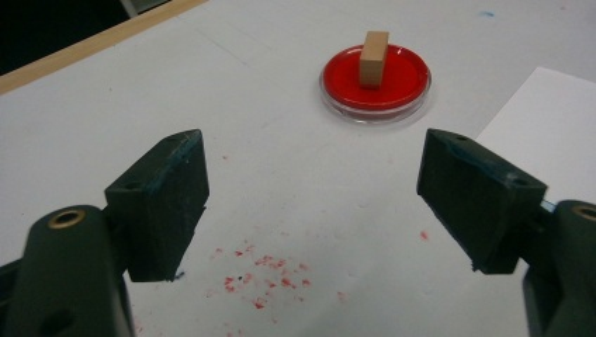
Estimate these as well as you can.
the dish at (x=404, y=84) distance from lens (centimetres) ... 21.7
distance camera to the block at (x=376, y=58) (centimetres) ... 20.0
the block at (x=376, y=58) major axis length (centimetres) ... 4.2
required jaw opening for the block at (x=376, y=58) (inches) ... 0.6
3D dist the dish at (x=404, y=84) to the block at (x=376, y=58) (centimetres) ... 3.2
